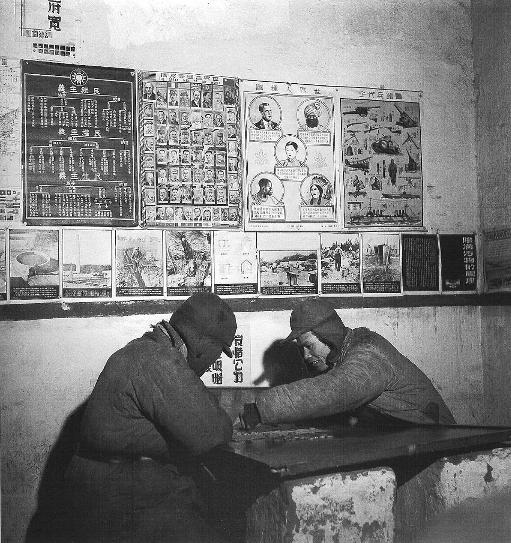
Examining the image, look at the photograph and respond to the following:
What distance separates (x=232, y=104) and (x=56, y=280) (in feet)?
5.48

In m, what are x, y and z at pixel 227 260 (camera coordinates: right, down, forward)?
(-0.19, -0.08, 3.83)

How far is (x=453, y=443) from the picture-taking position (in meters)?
2.28

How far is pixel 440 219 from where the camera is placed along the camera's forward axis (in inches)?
169

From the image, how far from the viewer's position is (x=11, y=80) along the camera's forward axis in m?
3.53

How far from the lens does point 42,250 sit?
3.52 m

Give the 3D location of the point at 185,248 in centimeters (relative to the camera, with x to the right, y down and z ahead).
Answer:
(-47, -15, 377)

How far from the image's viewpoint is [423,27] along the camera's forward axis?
4316 millimetres

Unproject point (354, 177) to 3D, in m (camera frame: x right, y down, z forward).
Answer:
(0.73, -0.69, 4.12)

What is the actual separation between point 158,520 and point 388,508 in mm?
977

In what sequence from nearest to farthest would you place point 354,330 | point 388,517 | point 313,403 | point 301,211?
point 388,517, point 313,403, point 354,330, point 301,211

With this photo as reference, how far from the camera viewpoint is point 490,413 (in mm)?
4219

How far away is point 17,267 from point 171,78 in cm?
159

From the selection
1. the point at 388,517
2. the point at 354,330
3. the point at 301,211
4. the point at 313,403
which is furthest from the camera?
the point at 301,211

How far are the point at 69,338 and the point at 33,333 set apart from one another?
21 centimetres

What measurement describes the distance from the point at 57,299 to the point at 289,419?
176 centimetres

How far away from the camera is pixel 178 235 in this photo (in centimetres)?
376

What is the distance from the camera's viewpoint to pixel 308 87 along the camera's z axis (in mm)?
4062

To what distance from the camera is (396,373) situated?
2.96m

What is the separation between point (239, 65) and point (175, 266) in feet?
4.86

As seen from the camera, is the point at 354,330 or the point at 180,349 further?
the point at 354,330

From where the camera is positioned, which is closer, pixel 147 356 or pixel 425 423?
pixel 147 356

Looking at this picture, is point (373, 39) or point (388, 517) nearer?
point (388, 517)
